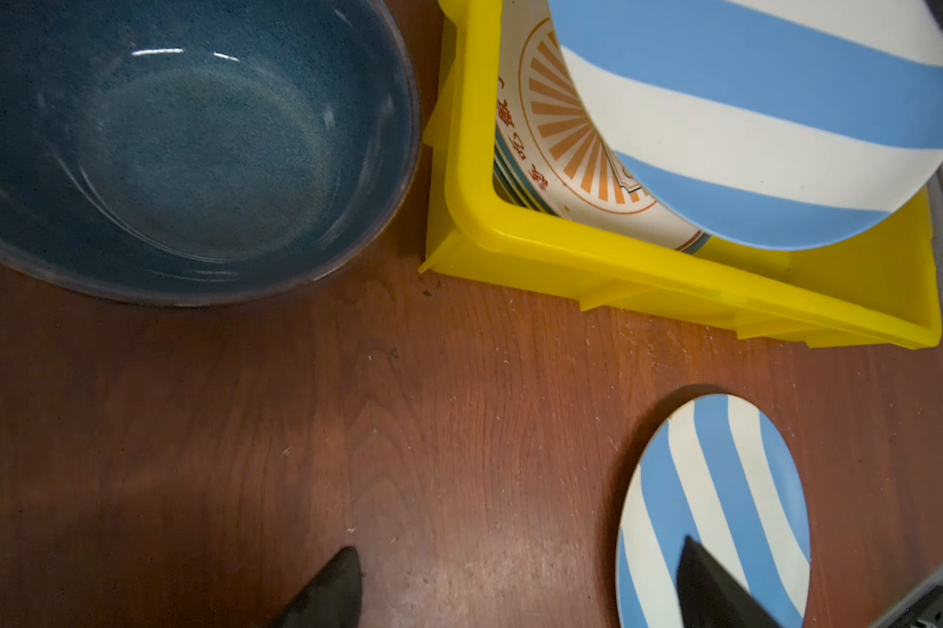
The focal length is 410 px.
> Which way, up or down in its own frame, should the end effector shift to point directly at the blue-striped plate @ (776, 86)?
up
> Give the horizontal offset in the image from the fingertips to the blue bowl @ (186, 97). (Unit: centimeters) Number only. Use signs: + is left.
+13.7
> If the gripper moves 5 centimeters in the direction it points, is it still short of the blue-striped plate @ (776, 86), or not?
yes
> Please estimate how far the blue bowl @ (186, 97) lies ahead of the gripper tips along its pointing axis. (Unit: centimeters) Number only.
13.4
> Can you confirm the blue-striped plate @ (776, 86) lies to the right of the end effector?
yes
